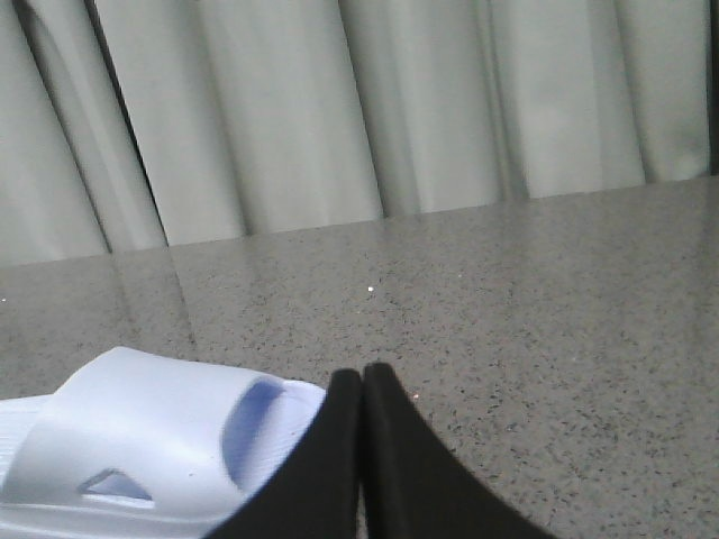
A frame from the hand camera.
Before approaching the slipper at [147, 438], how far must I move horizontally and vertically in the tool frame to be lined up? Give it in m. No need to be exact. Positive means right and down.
(-0.09, 0.08)
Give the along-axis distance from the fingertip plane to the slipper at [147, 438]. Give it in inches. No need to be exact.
4
